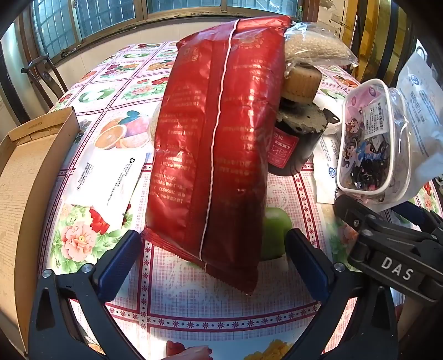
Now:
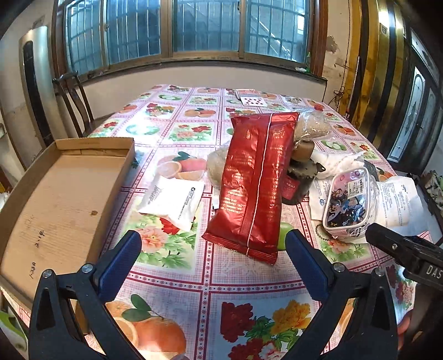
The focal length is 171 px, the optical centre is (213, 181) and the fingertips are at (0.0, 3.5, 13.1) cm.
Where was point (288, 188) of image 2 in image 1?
[279, 149]
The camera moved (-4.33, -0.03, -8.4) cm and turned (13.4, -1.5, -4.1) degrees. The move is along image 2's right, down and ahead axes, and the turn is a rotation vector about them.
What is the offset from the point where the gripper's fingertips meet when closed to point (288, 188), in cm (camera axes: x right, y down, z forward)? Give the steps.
Same point in image 1: (279, 149)
Lens distortion: small
Corrected for the turn = (279, 149) rotated by (-13.4, 1.5, 4.1) degrees = (284, 194)
Parallax in y = 194 − 188 = 6 px, too small to triangulate
Depth by eye ≈ 20.3 cm
Right of the camera ≈ 9.5 cm
Down from the camera ≈ 0.8 cm
Offset = (right, down, depth) − fingertips = (9.5, 0.8, 20.3) − (0.0, 3.5, 13.1) = (9.5, -2.7, 7.2) cm
Between the fingers? no
